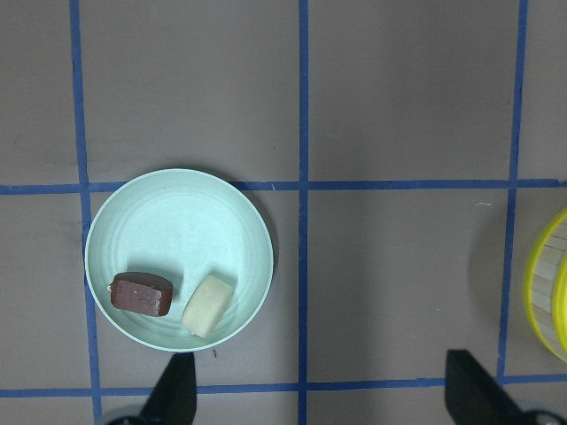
Guess how far the surface at (11, 69) is from the lens. 17 inches.
Guess how far the surface at (381, 251) is from the lens. 19 inches.
Guess how far the surface at (34, 412) is from the lens. 19 inches.
Guess how far the surface at (86, 271) is from the lens. 17 inches.
Guess how far the surface at (437, 360) is from the lens. 19 inches.
Guess how far the surface at (359, 68) is from the lens. 18 inches.
Please compute the straight-line distance between the surface at (34, 412) and the surface at (11, 69). 15 inches
what is distance of the surface at (411, 137) to the camera Around 18 inches.
